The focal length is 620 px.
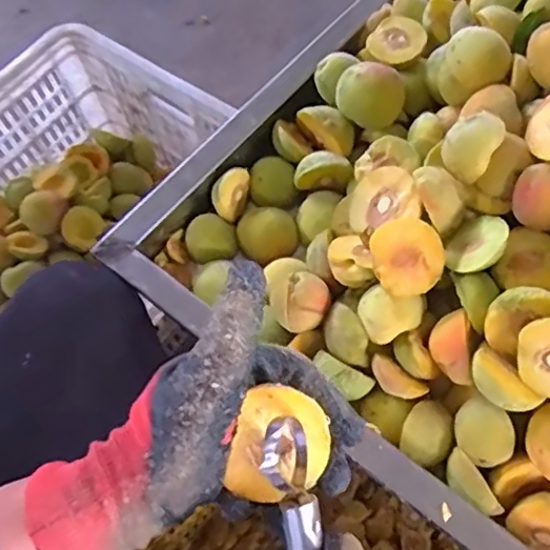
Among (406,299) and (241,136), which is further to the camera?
(241,136)

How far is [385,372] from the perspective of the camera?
48.3 centimetres

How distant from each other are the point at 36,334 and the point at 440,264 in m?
0.308

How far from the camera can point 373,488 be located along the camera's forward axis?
82.9cm

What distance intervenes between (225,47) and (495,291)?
3.274 ft

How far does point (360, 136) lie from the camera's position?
607 mm

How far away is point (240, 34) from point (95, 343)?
0.963 meters

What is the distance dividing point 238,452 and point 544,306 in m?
0.248

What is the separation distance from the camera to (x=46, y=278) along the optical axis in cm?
50.2

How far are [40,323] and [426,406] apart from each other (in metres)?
0.303

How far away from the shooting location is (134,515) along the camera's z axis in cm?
28.3

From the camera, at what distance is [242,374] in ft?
0.961

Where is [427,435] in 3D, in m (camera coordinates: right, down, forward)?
(0.118, 0.125, 0.472)

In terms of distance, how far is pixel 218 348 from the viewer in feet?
0.953

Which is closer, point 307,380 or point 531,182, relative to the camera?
point 307,380

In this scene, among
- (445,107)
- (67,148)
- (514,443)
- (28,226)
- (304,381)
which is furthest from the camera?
(67,148)

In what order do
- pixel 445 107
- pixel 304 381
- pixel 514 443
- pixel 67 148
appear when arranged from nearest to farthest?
pixel 304 381, pixel 514 443, pixel 445 107, pixel 67 148

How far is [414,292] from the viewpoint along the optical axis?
468mm

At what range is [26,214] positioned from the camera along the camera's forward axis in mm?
899

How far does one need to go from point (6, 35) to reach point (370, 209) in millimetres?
1075

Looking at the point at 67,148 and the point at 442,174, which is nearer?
the point at 442,174

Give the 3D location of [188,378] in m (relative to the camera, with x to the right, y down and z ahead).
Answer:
(-0.039, 0.047, 0.288)

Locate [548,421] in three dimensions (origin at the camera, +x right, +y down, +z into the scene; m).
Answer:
(0.201, 0.107, 0.440)
